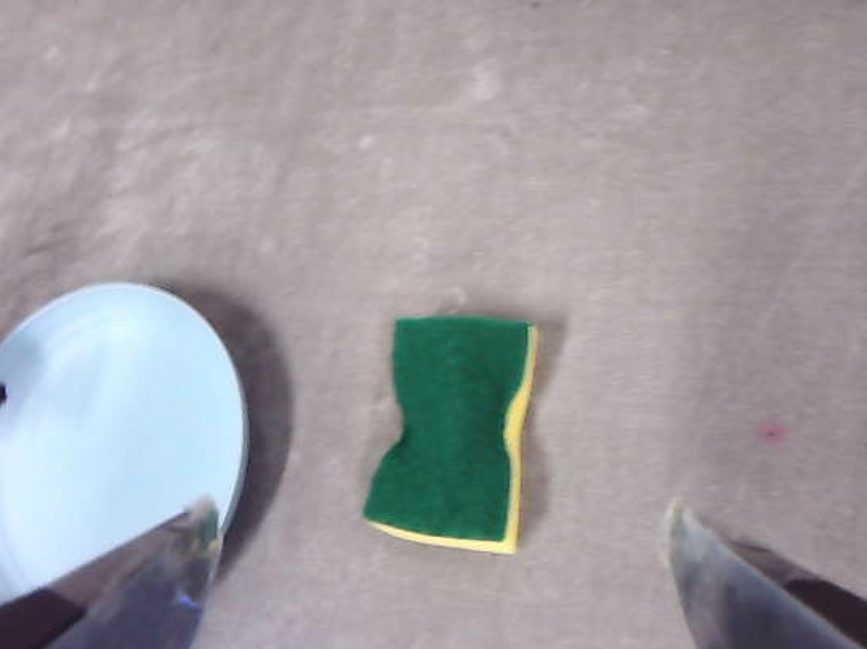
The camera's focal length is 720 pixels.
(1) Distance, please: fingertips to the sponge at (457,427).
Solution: ~180 millimetres
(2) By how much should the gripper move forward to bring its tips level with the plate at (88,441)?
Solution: ~262 millimetres
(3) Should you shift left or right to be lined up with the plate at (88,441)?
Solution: left
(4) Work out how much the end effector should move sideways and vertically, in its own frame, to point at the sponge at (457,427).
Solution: 6 millimetres to the right, then 59 millimetres down
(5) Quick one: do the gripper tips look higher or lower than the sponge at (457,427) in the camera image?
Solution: lower
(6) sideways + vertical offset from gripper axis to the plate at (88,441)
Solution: 204 millimetres to the left, then 110 millimetres down
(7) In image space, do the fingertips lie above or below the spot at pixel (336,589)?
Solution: above
